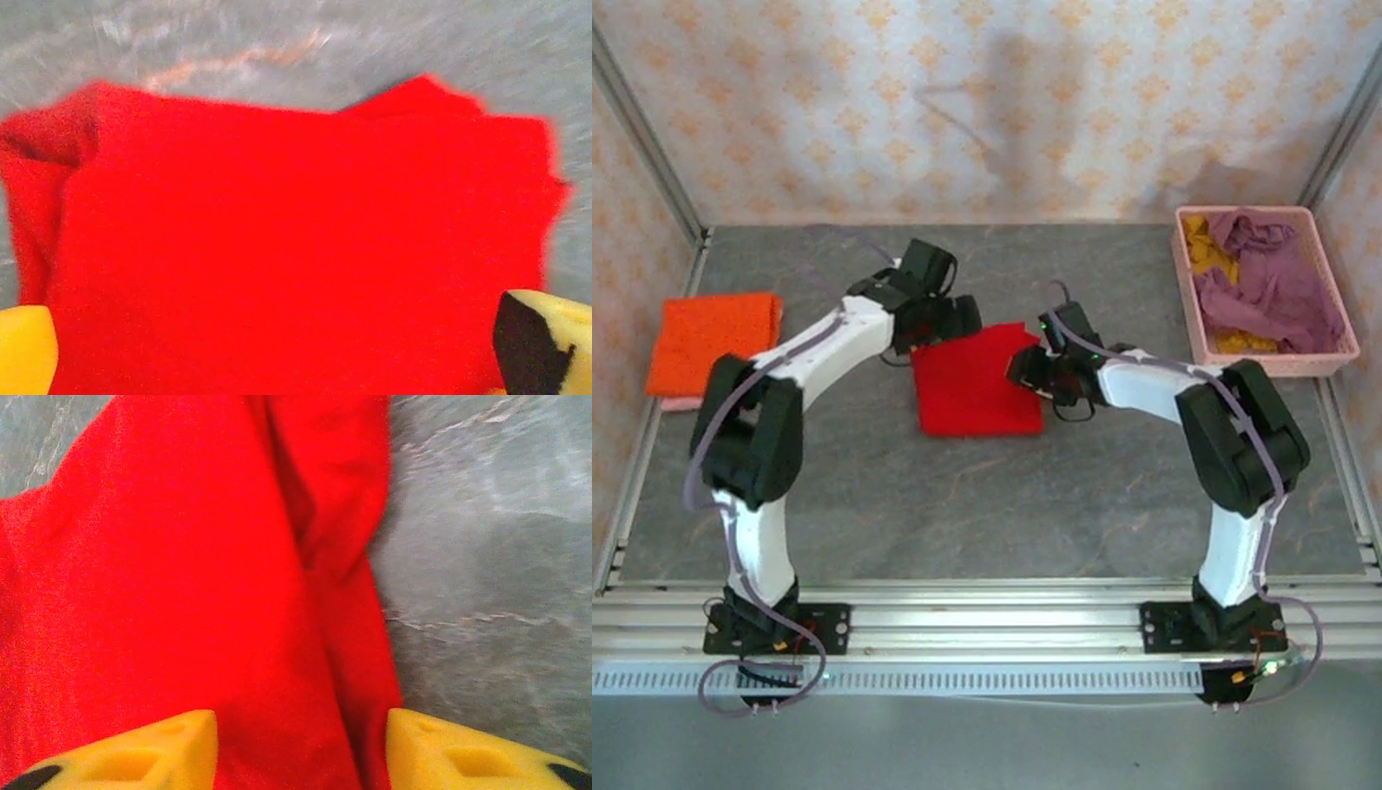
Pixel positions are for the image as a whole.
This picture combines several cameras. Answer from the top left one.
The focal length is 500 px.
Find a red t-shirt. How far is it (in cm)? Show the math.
Position in the image: (285, 259)
Edges: (15, 256), (545, 256)
Size in the image = 545 - 15 = 530 px
Physical size: about 21.8 cm
Depth = focal length * physical size / size in the image = 500 * 21.8 / 530 = 20.6 cm
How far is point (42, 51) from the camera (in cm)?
17.7
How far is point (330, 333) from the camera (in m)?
0.192
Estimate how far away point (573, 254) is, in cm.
24.3
